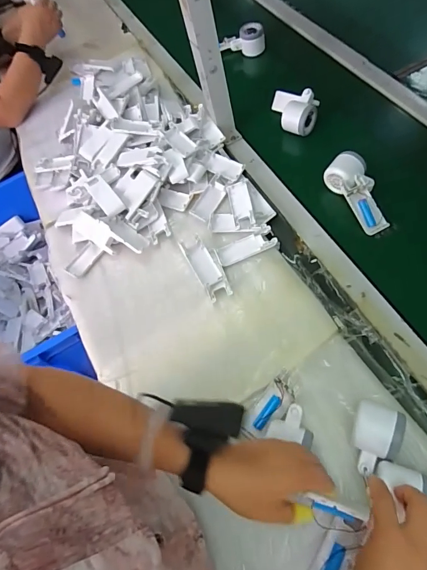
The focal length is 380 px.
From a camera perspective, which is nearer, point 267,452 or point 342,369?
point 267,452

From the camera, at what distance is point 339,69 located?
2.778 ft

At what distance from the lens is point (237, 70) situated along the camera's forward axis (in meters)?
0.96

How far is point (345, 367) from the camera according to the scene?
522mm

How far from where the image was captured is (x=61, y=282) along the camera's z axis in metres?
0.69

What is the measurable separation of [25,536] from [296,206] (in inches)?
23.52

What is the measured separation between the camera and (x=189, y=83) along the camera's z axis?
36.93 inches

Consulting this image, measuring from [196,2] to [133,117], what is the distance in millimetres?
273

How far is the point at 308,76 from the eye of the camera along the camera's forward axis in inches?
35.09

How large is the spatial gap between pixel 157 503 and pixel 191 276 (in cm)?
35.3

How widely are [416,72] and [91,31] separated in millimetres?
884

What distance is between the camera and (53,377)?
384mm

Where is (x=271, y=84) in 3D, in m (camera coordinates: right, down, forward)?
(0.147, -0.506, 0.940)

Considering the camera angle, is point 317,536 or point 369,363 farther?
point 369,363

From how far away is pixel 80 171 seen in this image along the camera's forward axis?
2.620 feet

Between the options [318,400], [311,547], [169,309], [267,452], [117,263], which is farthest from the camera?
[117,263]

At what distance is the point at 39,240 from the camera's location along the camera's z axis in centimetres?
103.6

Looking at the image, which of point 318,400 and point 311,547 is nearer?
point 311,547

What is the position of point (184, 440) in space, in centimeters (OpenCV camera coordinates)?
(-2.7, 14.7, 35.8)

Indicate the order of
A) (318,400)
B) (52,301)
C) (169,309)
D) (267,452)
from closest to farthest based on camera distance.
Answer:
1. (267,452)
2. (318,400)
3. (169,309)
4. (52,301)

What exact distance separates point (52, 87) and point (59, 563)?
1.07 m

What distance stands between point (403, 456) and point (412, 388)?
0.09 meters

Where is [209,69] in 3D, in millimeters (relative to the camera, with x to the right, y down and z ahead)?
(-6, -399, 693)
